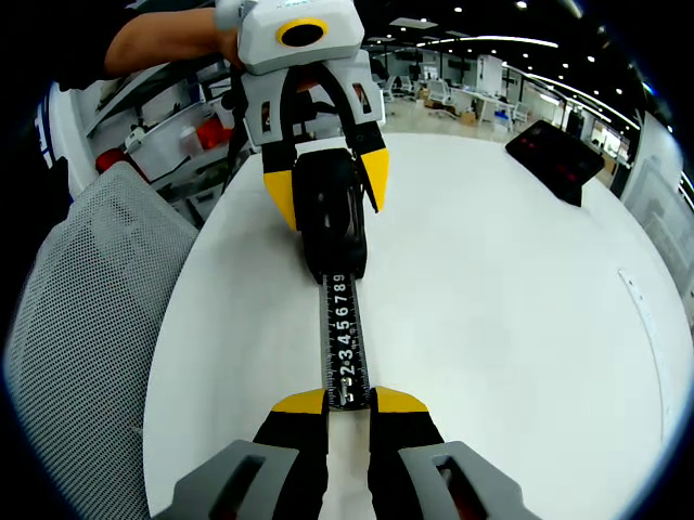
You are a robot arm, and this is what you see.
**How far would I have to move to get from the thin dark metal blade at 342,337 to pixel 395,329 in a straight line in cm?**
3.9 centimetres

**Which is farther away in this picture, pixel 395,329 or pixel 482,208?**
Pixel 482,208

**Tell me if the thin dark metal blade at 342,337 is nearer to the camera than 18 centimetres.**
Yep

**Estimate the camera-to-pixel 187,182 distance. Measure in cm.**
130.1 centimetres

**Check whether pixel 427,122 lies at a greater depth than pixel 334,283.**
Yep

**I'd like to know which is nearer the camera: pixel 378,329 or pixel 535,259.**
Pixel 378,329

